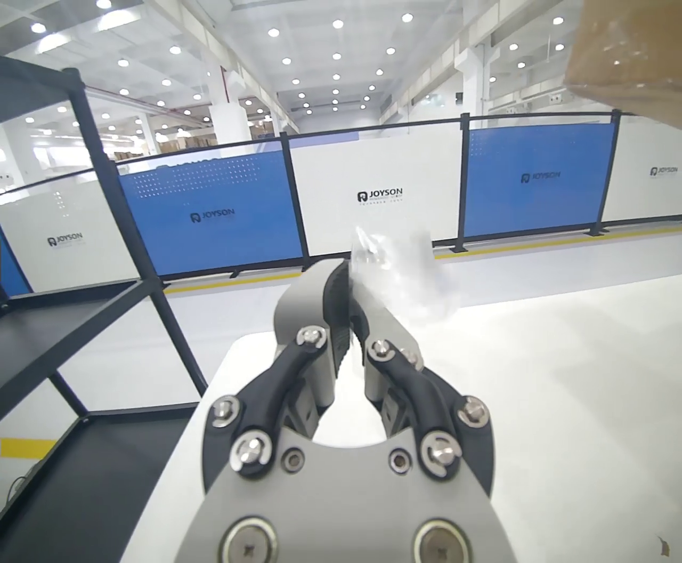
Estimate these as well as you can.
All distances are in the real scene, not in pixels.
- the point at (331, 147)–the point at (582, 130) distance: 7.2 feet
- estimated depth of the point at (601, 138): 6.8 feet
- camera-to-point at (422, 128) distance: 6.6 feet
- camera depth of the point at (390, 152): 6.8 feet
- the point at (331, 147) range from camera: 6.7 feet
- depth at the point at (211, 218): 7.2 feet
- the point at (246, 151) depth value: 6.7 feet
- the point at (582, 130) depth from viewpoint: 6.7 feet
